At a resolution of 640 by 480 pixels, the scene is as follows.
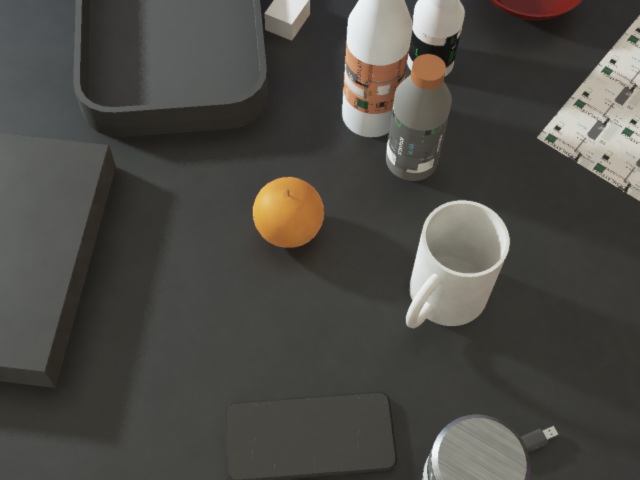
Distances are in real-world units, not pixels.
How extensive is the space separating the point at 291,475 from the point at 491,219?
0.279 metres

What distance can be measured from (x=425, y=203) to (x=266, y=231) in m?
0.170

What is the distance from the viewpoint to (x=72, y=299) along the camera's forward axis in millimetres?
835

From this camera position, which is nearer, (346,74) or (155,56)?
(346,74)

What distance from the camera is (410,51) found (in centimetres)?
98.0

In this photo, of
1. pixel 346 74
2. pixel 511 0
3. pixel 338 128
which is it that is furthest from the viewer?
pixel 511 0

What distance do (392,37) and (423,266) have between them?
0.210 metres

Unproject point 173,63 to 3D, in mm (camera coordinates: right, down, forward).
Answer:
(-159, -191, 993)

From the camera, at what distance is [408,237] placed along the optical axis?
35.30 inches

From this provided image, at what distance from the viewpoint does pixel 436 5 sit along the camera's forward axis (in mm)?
910

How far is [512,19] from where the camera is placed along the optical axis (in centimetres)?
103.6

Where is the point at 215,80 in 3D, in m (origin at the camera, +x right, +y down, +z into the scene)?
(-0.112, -0.171, 0.982)

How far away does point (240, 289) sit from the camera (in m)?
0.866

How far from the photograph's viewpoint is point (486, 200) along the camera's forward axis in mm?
919

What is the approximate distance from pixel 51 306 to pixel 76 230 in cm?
7.8

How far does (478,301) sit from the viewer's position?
0.816 metres

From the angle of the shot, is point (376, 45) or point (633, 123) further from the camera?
point (633, 123)
